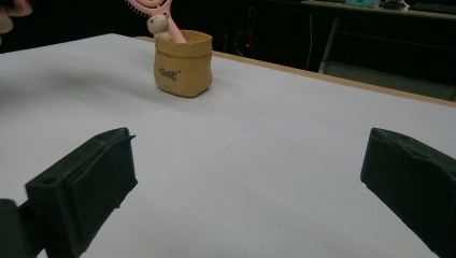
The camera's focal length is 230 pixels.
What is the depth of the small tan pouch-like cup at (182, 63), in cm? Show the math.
Actual size ≈ 7.8 cm
Edges: (154, 63), (210, 63)
Size in pixels = 210 − 154 = 56 px
Depth = focal length × actual size / size in pixels = 230 × 7.8 / 56 = 32.0 cm
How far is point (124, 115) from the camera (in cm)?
28.3
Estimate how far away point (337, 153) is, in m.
0.239
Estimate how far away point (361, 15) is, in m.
0.975
